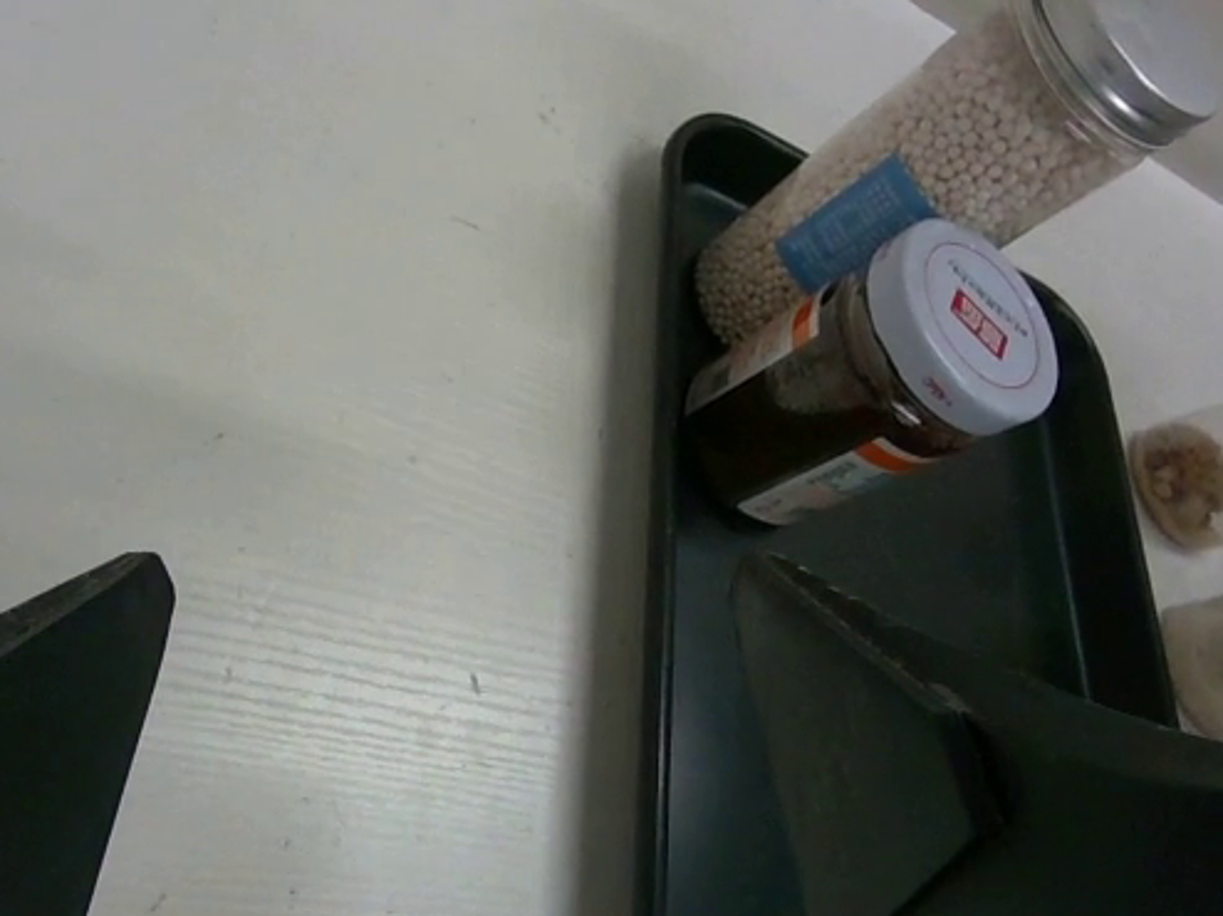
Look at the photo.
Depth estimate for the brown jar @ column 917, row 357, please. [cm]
24.7 cm
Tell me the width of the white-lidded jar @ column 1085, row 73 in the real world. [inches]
2.2 in
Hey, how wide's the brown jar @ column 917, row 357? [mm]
56 mm
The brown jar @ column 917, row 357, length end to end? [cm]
10.7 cm
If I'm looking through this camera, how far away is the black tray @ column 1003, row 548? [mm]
386 mm
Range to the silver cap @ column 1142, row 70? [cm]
23.1 cm
